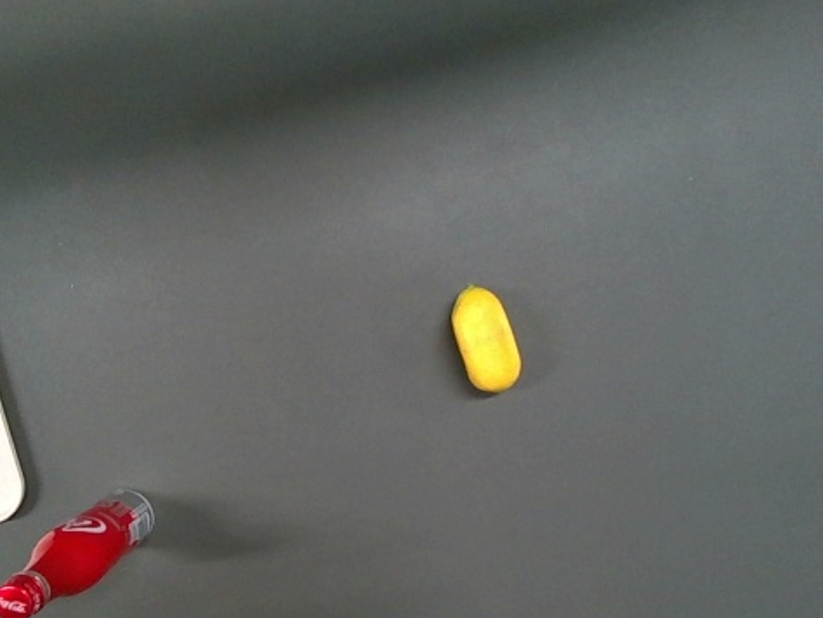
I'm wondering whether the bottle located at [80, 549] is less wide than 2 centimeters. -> No.
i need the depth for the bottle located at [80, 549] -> 49.3 centimeters.
